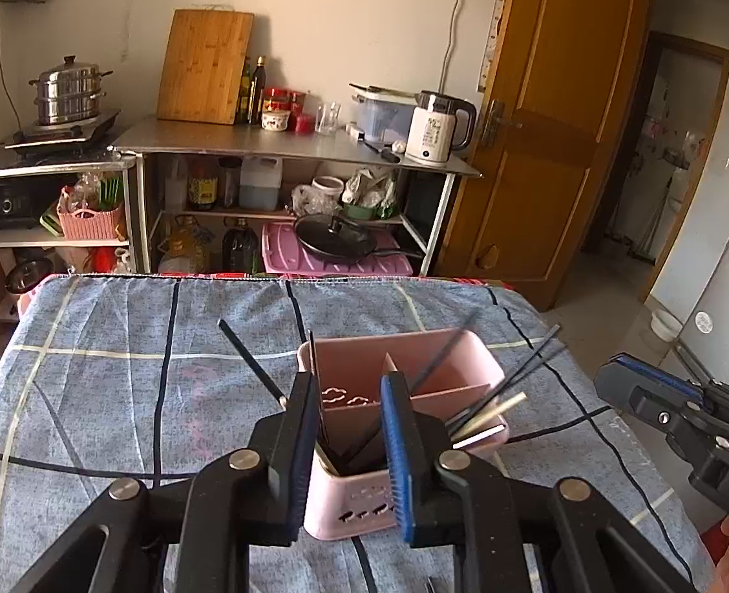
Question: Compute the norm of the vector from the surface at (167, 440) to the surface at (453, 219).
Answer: Straight line: 139 cm.

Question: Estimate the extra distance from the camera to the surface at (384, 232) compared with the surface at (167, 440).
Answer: Around 131 cm, I think.

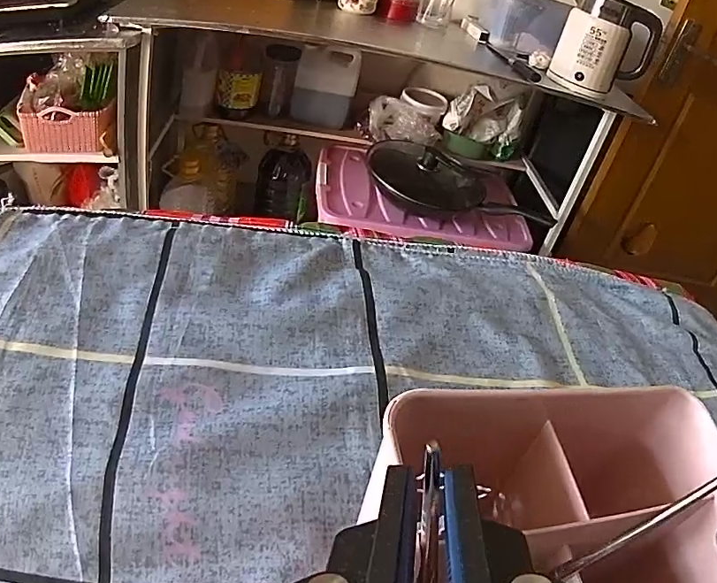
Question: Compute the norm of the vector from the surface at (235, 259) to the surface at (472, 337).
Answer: Straight line: 20 cm.

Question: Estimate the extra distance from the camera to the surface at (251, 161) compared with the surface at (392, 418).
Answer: Around 134 cm, I think.

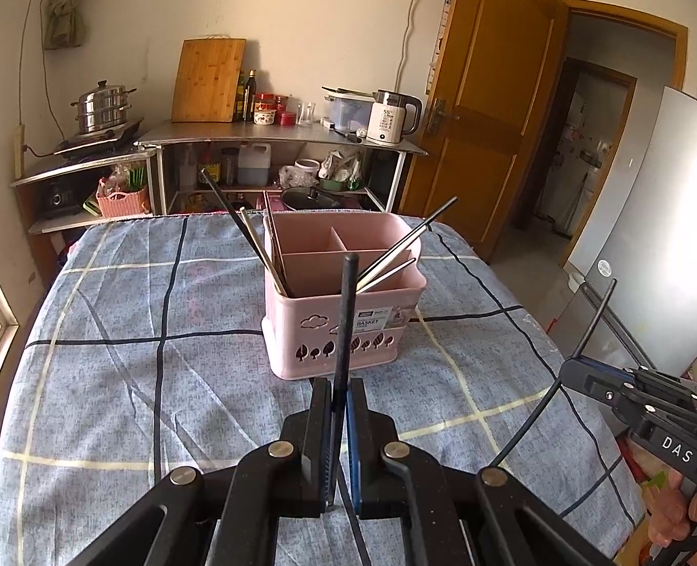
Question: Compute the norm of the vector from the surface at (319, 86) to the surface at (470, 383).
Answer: Straight line: 157 cm.

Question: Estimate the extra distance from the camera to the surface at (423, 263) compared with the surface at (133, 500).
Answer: Around 38 cm, I think.

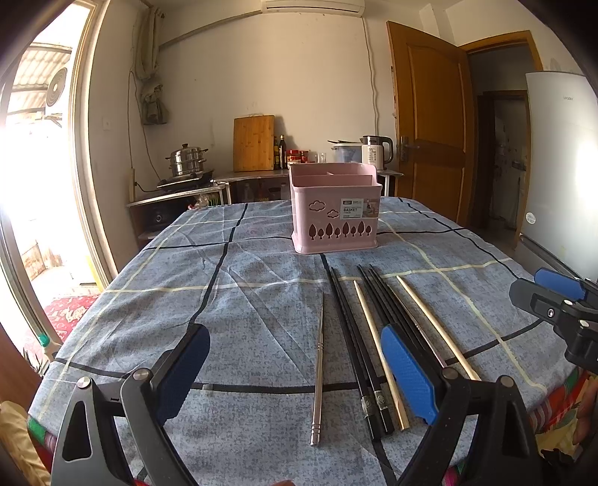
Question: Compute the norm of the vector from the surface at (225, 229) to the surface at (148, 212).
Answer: Straight line: 131 cm.

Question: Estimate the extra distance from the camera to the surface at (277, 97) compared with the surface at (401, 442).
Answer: Around 132 cm, I think.

